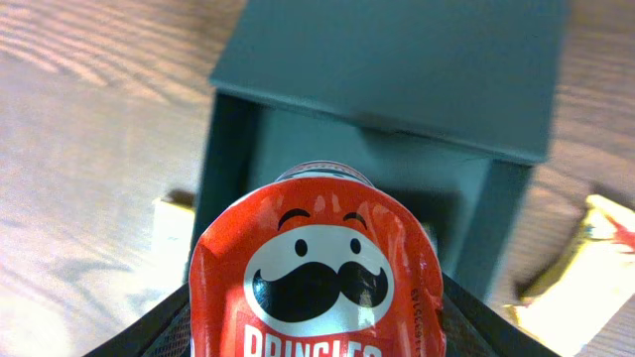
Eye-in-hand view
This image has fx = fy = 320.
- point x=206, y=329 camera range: 68 millimeters
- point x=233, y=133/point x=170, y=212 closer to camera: point x=233, y=133
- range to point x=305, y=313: 69 millimeters
